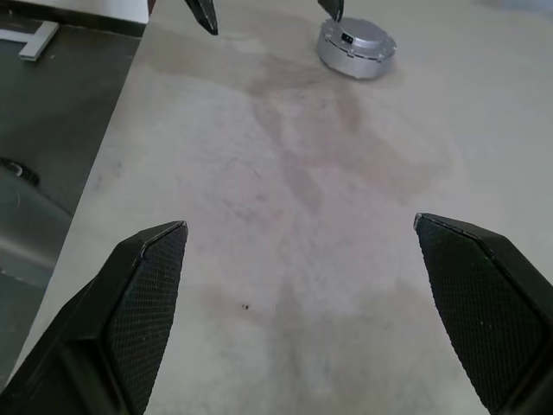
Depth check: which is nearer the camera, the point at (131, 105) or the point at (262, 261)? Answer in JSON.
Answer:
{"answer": "point at (262, 261)"}
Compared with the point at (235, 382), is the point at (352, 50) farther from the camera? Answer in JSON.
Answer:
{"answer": true}
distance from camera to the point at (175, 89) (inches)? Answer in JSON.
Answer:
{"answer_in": 12.2}
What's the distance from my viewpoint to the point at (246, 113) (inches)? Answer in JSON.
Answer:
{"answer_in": 12.1}
